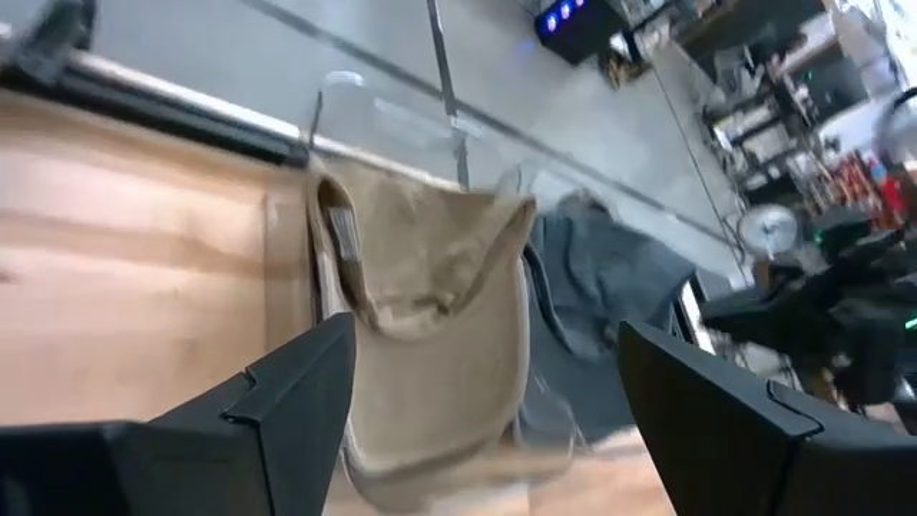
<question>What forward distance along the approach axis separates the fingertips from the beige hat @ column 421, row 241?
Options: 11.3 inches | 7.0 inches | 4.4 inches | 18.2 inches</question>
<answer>11.3 inches</answer>
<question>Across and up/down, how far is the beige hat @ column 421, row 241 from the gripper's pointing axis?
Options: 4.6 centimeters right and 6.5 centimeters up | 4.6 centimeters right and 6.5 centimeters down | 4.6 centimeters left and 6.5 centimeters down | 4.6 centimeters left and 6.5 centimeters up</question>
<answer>4.6 centimeters left and 6.5 centimeters down</answer>
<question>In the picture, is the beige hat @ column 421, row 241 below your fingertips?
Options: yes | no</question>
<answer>no</answer>
